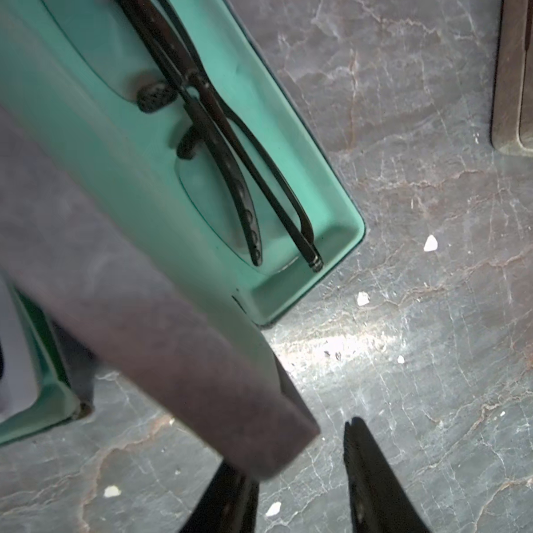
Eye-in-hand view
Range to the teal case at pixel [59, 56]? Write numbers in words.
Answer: Ten centimetres.
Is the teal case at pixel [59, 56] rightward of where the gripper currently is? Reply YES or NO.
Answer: NO.
